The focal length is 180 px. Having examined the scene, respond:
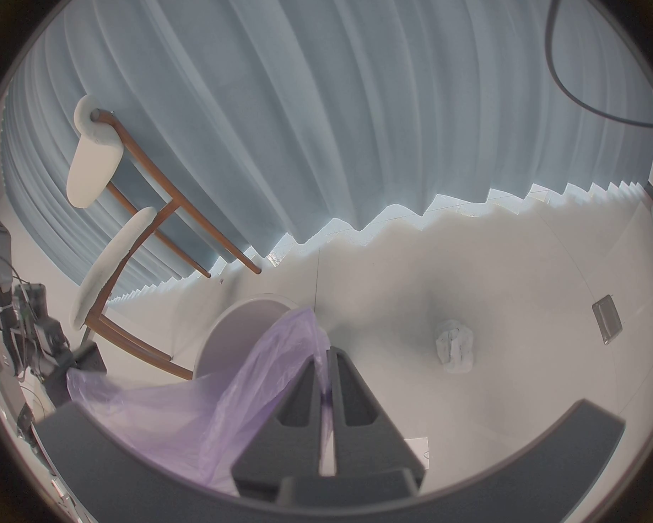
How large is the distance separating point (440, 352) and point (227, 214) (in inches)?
26.41

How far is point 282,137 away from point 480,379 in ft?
2.363

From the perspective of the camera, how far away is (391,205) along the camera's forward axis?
619 mm

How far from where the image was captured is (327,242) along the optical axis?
67.2 centimetres

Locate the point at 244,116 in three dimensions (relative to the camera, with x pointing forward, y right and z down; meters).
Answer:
(0.345, -0.195, -0.342)

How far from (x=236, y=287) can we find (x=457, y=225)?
838mm

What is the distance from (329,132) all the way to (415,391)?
574 mm

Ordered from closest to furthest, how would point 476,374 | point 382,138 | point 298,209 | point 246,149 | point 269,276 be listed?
point 476,374, point 246,149, point 382,138, point 298,209, point 269,276

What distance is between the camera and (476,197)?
1.520ft

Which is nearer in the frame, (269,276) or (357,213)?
(357,213)

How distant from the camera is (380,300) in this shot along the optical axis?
1.505 ft

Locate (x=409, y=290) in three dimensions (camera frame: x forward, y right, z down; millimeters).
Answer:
(443, 212, 74)

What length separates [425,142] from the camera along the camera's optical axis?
369 mm

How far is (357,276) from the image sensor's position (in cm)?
53.3

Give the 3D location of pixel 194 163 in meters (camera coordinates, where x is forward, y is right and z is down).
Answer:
(0.414, -0.371, -0.273)

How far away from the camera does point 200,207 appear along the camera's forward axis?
0.517 metres

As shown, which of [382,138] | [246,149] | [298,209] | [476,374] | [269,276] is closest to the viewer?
[476,374]

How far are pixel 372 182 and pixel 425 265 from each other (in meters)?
0.284

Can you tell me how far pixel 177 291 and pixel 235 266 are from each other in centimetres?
48.0

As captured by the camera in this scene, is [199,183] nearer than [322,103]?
No

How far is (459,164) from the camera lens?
1.409ft

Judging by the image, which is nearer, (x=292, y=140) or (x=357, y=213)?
(x=292, y=140)

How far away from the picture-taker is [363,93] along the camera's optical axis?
1.144 ft
